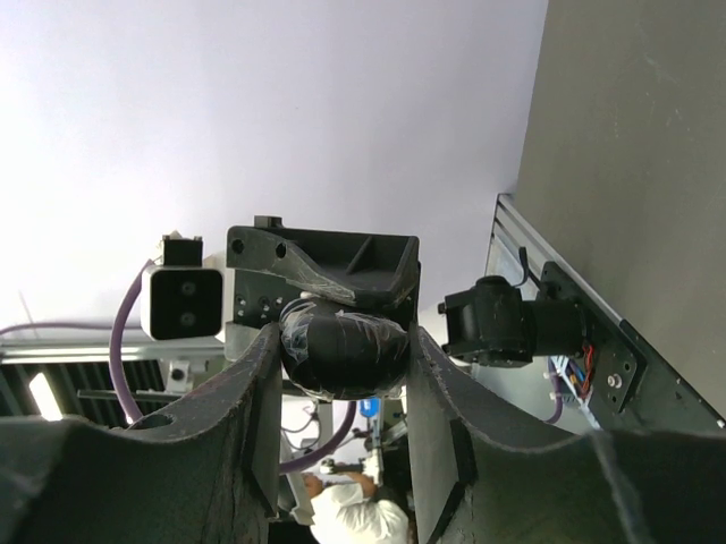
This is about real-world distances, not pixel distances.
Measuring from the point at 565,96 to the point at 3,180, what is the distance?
0.798 m

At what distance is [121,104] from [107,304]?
34.9 cm

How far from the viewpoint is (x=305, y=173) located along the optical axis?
692 millimetres

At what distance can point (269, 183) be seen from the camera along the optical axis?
0.694 meters

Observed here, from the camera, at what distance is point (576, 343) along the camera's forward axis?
1.535ft

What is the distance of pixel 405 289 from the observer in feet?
0.548

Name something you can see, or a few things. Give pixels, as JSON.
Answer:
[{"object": "case", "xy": [339, 354]}]

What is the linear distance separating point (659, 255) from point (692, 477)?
1.352ft

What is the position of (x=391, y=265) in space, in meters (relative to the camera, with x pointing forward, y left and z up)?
(0.215, -0.014, 0.005)

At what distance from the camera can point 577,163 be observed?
0.497 meters

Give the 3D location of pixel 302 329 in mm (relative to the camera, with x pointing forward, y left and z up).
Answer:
(126, 17, -15)

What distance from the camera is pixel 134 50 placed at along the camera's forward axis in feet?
1.934

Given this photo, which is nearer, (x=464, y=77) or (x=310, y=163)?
(x=464, y=77)

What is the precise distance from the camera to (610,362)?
1.415ft

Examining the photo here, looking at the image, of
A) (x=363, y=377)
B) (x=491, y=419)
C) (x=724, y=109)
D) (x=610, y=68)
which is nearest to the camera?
(x=491, y=419)

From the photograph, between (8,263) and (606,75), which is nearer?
(606,75)

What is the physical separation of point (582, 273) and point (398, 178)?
0.321m

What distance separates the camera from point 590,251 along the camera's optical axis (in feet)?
1.571
